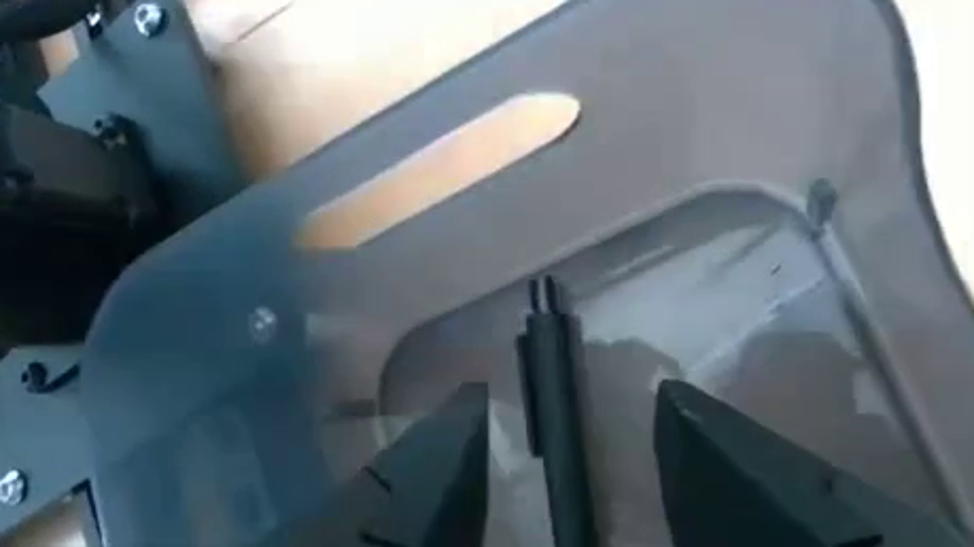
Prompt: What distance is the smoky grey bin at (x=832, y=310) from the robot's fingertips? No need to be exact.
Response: 78 millimeters

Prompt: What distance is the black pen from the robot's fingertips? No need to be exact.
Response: 49 millimeters

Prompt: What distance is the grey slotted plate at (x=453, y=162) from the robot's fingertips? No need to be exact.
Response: 96 millimeters

